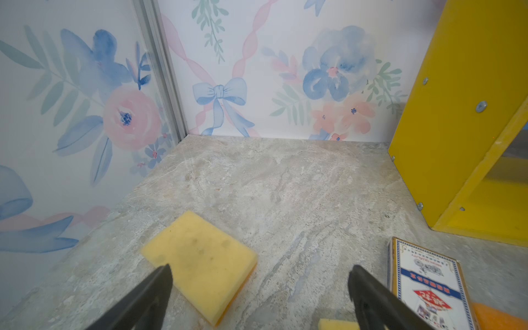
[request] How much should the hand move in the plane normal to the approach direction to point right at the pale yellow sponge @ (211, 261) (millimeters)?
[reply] 49 mm to the left / 81 mm down
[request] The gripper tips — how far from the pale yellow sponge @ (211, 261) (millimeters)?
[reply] 120 mm
